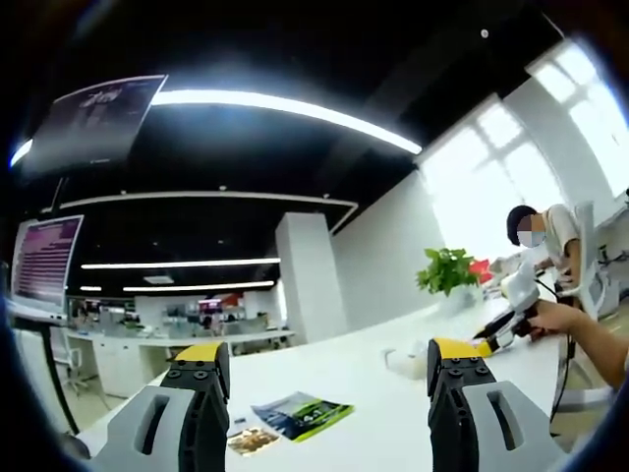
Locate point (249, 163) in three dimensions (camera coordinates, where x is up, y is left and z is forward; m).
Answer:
(1.075, 0.959, 2.388)

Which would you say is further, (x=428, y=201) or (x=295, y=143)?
(x=428, y=201)

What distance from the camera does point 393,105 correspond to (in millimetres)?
1851

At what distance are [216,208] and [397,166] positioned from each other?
2901 mm

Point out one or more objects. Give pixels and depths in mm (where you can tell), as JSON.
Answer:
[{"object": "plant", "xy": [447, 270], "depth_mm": 935}, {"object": "dark ceiling", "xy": [295, 59]}, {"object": "monitor", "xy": [44, 261]}, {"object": "white square pillar", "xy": [308, 277], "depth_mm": 3081}]

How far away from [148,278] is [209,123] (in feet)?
17.163

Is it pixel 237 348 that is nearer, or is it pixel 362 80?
pixel 362 80

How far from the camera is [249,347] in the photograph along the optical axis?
289.9cm

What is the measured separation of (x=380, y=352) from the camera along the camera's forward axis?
23.75 inches

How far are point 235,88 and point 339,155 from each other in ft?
5.241

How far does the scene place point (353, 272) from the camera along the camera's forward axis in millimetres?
3996

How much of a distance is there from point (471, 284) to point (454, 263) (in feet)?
0.531

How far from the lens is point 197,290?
5.182m

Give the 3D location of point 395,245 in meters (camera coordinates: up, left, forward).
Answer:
(0.041, -1.094, 3.074)

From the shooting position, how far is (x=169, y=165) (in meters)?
1.937

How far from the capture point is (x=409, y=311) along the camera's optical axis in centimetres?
277.2

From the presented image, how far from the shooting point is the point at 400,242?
2.993 metres
